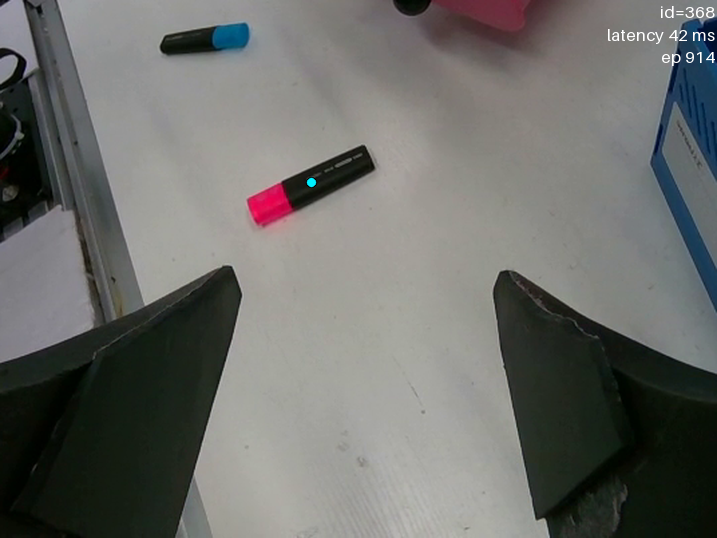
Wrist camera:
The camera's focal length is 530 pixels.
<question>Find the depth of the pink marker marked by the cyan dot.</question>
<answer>41.0 cm</answer>
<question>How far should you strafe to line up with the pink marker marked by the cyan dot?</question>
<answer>Left 5.5 cm</answer>
